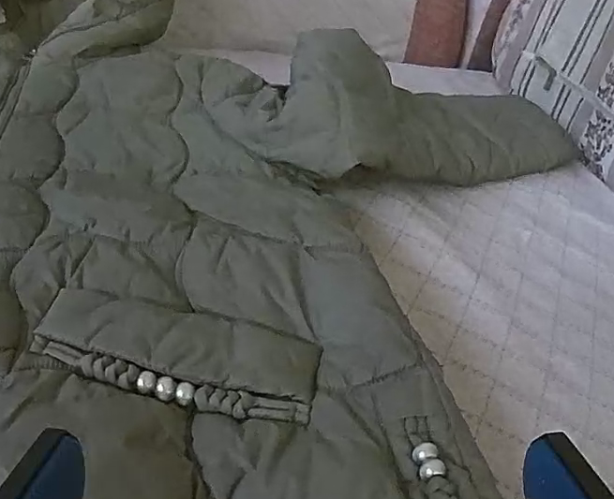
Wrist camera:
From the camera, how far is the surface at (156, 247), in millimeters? About 328 mm.
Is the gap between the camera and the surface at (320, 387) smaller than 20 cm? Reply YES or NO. NO.
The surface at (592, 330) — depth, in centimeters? That's 40.3 cm.
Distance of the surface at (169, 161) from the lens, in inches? It's roughly 16.9 in from the lens.
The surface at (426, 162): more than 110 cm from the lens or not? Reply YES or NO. NO.
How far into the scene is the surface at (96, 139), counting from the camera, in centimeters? Roughly 43.5 cm.
